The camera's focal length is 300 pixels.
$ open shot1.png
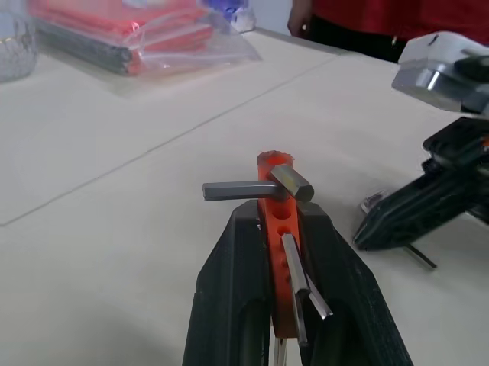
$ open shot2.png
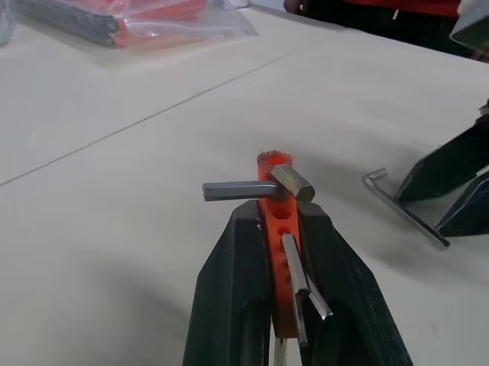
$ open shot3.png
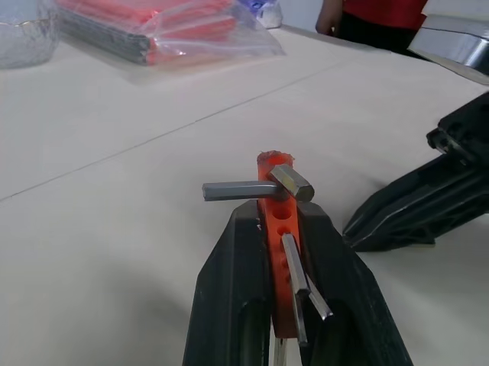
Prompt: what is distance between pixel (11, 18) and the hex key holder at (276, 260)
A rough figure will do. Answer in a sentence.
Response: As the crow flies, pixel (11, 18) to the hex key holder at (276, 260) is 41 centimetres.

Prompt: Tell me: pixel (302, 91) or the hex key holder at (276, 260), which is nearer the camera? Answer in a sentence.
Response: Of pixel (302, 91) and the hex key holder at (276, 260), the one in front from the camera's view is the hex key holder at (276, 260).

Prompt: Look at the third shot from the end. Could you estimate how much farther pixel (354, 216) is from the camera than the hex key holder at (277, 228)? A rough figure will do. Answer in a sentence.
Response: From the camera, pixel (354, 216) is more distant than the hex key holder at (277, 228) by 14 centimetres.

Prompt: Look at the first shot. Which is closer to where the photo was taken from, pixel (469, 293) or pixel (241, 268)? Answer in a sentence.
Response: From the camera's viewpoint, the closer of pixel (469, 293) and pixel (241, 268) is pixel (241, 268).

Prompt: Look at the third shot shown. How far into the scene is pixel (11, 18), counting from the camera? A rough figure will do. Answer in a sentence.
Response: The estimated depth of pixel (11, 18) from the camera is 32 centimetres.

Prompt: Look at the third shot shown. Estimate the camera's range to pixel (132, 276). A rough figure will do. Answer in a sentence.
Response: Looking through the camera, pixel (132, 276) is about 14 centimetres away.

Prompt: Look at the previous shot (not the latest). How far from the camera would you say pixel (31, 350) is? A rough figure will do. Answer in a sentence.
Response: From the lens, pixel (31, 350) is about 11 centimetres away.

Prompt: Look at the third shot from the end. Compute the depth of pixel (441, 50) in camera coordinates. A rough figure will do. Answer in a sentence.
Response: Measured from the camera, pixel (441, 50) is 14 centimetres away.

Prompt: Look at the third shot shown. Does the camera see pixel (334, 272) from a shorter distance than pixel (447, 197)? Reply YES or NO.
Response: YES

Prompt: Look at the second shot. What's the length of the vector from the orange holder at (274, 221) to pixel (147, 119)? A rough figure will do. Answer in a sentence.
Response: In the real scene, the orange holder at (274, 221) and pixel (147, 119) are separated by 20 centimetres, point to point.

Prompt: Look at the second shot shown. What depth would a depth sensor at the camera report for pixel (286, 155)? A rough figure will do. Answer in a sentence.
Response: The depth of pixel (286, 155) is 8 centimetres.

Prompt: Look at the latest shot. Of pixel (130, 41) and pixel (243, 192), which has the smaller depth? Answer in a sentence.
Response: Comparing how far pixel (130, 41) and pixel (243, 192) are from the camera, the nearer is pixel (243, 192).

